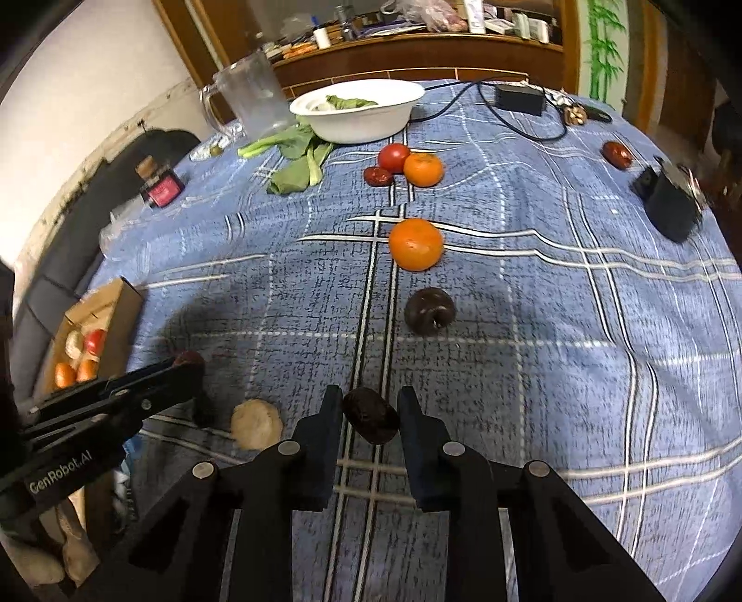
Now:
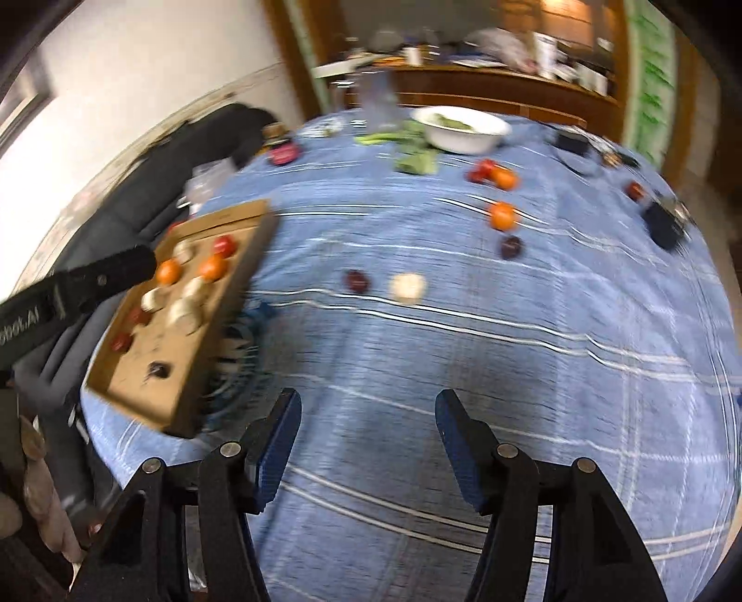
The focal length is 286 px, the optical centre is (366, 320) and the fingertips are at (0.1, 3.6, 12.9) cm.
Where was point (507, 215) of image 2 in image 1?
[421, 244]
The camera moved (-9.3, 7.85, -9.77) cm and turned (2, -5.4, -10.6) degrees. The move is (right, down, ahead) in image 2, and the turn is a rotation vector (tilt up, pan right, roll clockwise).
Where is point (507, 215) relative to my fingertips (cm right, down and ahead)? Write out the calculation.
In image 1: (421, 244)
Lens distortion: too large to triangulate
Depth by eye ~ 25.6 cm
Right of the camera ~ 14.6 cm
Down from the camera ~ -10.9 cm
From the fingertips = (right, down, depth) - fingertips = (14.6, -10.9, 25.6) - (0.1, 3.6, 12.9) = (14.5, -14.5, 12.7) cm
Between the fingers? no
